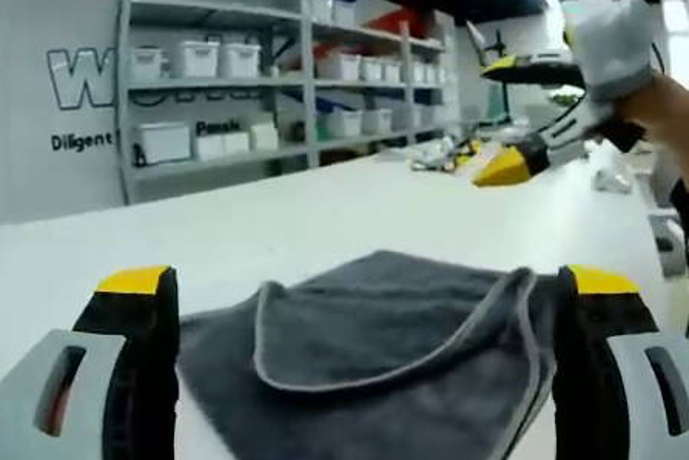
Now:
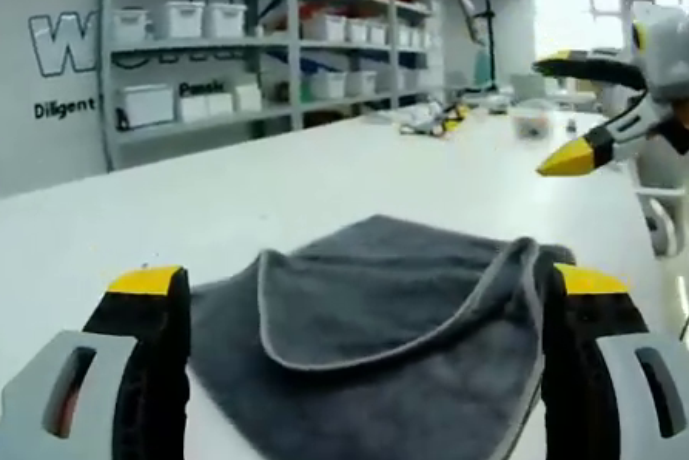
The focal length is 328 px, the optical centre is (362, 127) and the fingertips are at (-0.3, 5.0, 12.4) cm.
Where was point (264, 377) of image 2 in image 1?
[256, 398]
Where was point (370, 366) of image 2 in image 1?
[358, 390]
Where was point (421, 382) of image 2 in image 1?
[407, 409]
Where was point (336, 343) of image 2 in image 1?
[327, 367]
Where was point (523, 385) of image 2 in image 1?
[510, 413]
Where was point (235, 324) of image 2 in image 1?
[231, 348]
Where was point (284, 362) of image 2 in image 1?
[275, 383]
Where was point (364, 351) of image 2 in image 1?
[353, 375]
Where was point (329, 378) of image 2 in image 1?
[317, 400]
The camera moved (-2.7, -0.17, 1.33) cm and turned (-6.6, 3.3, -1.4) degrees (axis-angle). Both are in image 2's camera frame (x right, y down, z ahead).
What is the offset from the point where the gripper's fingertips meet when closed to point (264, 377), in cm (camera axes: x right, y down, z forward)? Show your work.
In image 1: (256, 398)
Lens distortion: too large to triangulate
Depth ≈ 19.4 cm
Right of the camera ≈ -7.7 cm
Down from the camera ≈ 19.7 cm
Offset = (right, down, depth) - fingertips = (-7.7, 19.7, 19.4) - (-0.3, 5.0, 12.4) = (-7.4, 14.7, 7.0) cm
Between the fingers? no
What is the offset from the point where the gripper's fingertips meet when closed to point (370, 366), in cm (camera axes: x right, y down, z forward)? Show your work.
In image 1: (358, 390)
Lens distortion: too large to triangulate
Depth ≈ 20.4 cm
Right of the camera ≈ 0.7 cm
Down from the camera ≈ 18.5 cm
Offset = (right, down, depth) - fingertips = (0.7, 18.5, 20.4) - (-0.3, 5.0, 12.4) = (1.0, 13.5, 8.0) cm
Between the fingers? no
